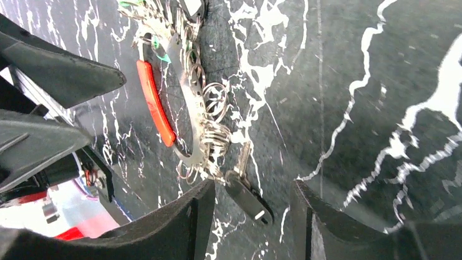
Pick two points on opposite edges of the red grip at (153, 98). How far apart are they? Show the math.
Real size ≈ 8.1 cm
Opposite edges: (140, 60), (170, 146)
Size in pixels = sqrt((170 - 140)^2 + (146 - 60)^2) = 91 px
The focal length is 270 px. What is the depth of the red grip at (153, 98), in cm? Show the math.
Distance from the camera = focal length * real size / size in pixels = 270 * 8.1 / 91 = 24.0 cm
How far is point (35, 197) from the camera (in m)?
0.412
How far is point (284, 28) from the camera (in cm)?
14.8
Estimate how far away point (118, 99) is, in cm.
30.9
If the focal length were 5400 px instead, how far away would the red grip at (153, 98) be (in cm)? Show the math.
Distance from the camera = focal length * real size / size in pixels = 5400 * 8.1 / 91 = 480.7 cm
